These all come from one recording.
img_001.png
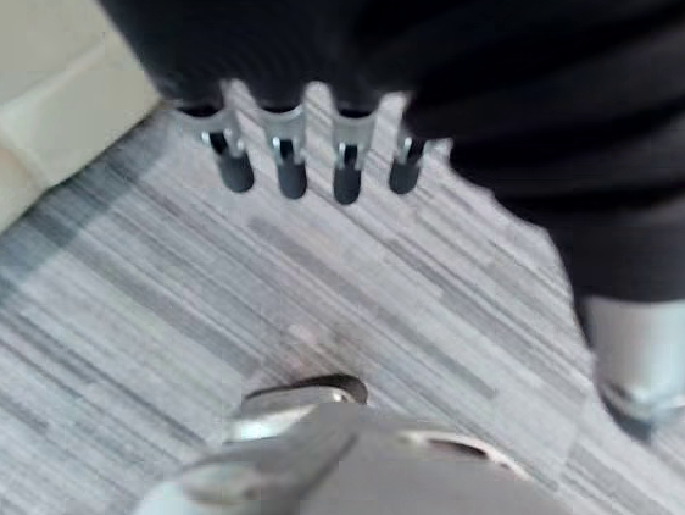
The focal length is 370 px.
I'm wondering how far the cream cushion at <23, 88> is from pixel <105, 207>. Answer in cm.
23.5 centimeters
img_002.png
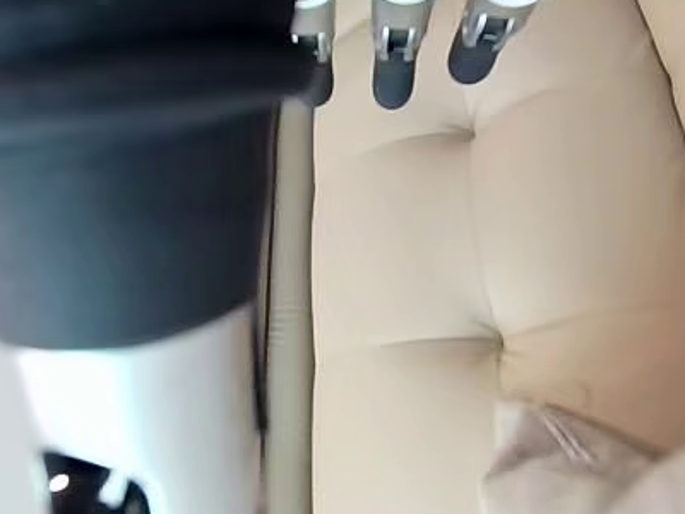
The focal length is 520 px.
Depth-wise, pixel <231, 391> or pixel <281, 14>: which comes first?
pixel <281, 14>
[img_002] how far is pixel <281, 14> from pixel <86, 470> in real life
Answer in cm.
6.7 centimeters
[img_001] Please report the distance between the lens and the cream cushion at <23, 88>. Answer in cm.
29.9 centimeters
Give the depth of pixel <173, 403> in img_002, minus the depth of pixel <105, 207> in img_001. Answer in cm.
-44.0 centimeters
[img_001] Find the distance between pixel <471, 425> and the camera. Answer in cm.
56.2 centimeters
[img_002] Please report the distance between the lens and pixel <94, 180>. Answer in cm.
5.6 centimeters
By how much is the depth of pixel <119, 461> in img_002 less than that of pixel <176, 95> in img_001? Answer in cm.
2.3 centimeters
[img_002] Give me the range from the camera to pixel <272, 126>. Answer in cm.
6.9 centimeters
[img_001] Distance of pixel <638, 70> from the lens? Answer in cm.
5.1 centimeters
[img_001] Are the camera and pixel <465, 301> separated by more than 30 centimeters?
yes
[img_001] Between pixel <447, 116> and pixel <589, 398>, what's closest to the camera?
pixel <447, 116>
